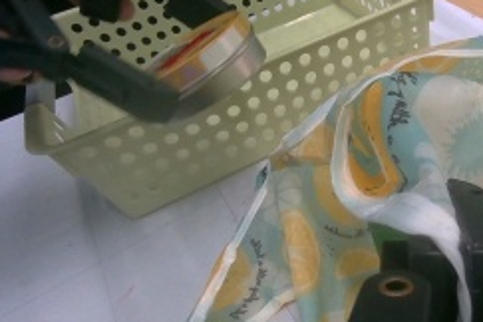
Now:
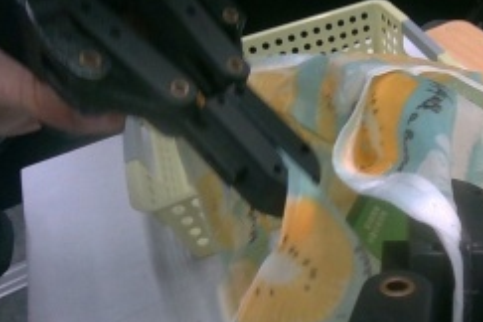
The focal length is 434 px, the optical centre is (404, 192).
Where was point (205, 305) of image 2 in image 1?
[140, 268]
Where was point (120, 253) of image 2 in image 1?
[44, 223]
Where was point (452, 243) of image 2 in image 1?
moved
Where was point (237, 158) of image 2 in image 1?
moved
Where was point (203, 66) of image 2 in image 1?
moved
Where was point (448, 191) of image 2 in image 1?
moved
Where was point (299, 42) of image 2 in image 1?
out of view
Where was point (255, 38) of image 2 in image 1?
out of view
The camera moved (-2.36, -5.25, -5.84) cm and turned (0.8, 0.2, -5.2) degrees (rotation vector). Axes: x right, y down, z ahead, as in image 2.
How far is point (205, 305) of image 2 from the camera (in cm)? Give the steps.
In image 1: (140, 268)
Lens distortion: small
Without the rotation = (140, 268) rotated by (-0.8, -0.2, 5.2) degrees = (131, 250)
Disparity in x = 131 - 205 = -74 px
Pixels from centre = 131 - 404 = -273 px
Depth = (focal length * move right - pixels from centre * move ahead) / disparity = (434 * (-2.36) - (-273) * (-5.84)) / (-74) = (-1024.24 - 1594.32) / (-74) = -2618.56 / (-74) = 35.4 cm
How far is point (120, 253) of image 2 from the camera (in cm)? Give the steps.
In image 1: (44, 223)
Lens distortion: small
Without the rotation = (44, 223) rotated by (-0.8, -0.2, 5.2) degrees = (40, 196)
Disparity in x = 40 - 120 = -80 px
Pixels from centre = 40 - 404 = -364 px
Depth = (focal length * move right - pixels from centre * move ahead) / disparity = (434 * (-2.36) - (-364) * (-5.84)) / (-80) = (-1024.24 - 2125.76) / (-80) = -3150 / (-80) = 39.4 cm
